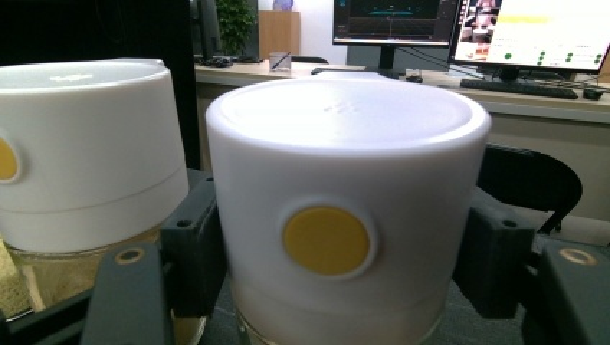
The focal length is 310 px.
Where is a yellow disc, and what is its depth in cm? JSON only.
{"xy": [327, 240], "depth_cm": 5.8}
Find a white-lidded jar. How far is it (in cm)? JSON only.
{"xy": [348, 150], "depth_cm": 5.2}
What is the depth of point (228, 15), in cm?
397.6
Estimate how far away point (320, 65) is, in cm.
192.3
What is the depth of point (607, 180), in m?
1.233
